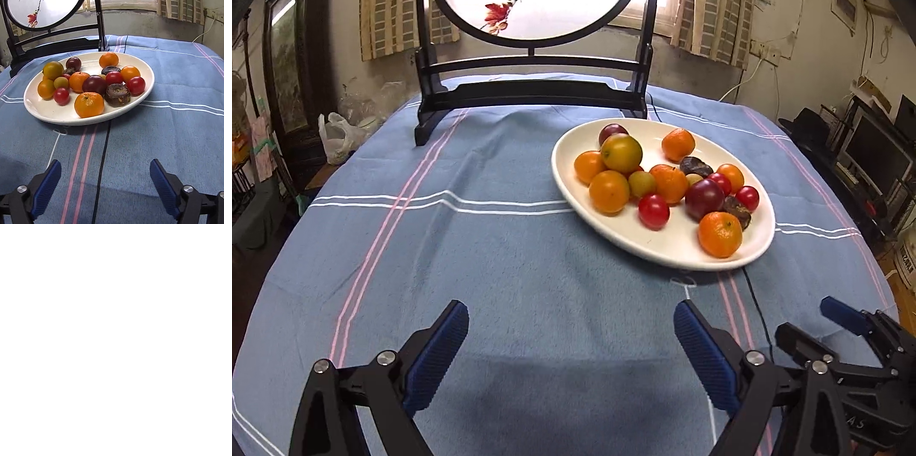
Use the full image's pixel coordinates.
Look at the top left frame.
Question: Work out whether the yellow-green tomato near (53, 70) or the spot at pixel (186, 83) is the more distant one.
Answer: the spot at pixel (186, 83)

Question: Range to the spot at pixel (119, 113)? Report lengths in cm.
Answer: 17 cm

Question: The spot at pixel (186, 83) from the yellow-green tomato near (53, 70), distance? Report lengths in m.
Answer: 0.28 m

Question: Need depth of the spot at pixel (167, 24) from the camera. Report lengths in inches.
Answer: 33 in

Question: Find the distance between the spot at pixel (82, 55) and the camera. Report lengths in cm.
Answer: 35 cm

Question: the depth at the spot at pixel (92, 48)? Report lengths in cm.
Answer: 40 cm

